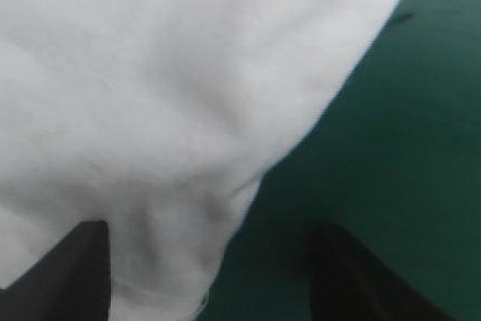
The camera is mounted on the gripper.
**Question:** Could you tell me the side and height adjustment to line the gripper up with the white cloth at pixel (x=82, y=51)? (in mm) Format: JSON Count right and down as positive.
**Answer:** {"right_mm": -27, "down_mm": -46}

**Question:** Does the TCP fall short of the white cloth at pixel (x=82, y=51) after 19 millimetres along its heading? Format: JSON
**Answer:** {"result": false}

